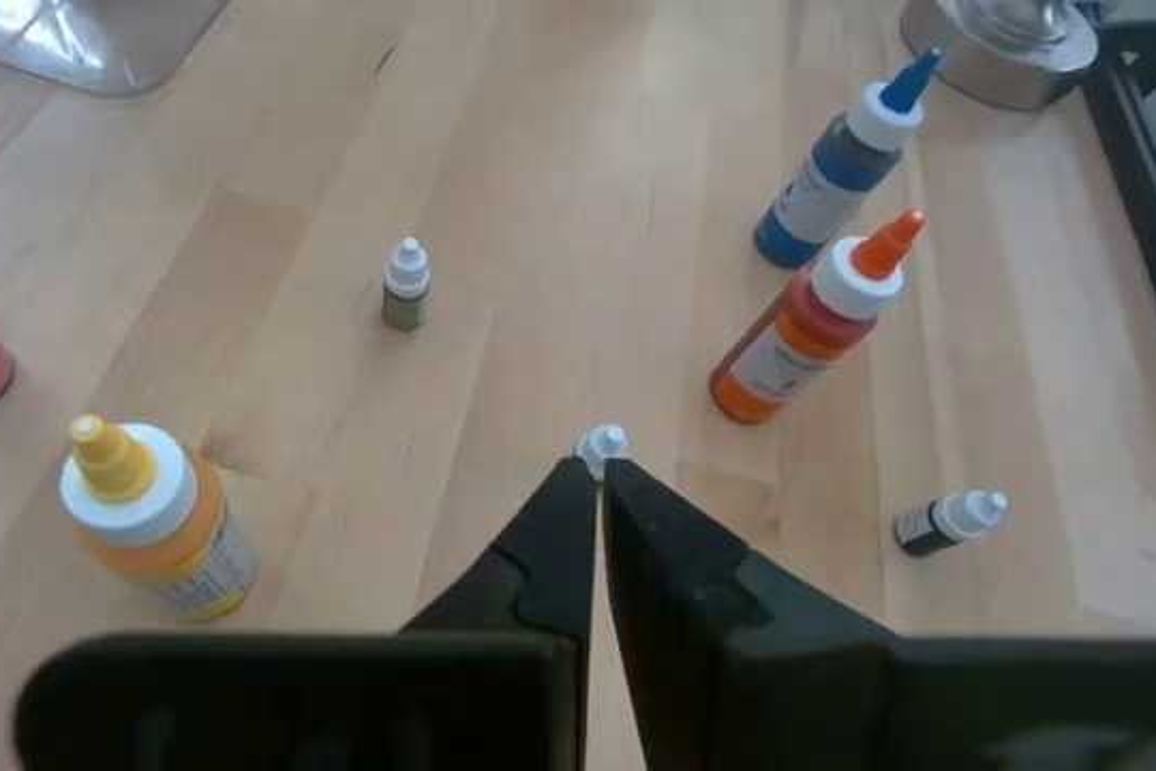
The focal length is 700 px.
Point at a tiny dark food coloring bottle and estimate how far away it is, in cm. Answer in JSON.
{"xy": [962, 515], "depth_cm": 27.3}
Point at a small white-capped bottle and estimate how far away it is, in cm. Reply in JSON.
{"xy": [405, 275], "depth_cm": 27.8}
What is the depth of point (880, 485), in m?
0.314
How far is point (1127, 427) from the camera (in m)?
0.359
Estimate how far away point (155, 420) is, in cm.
26.6
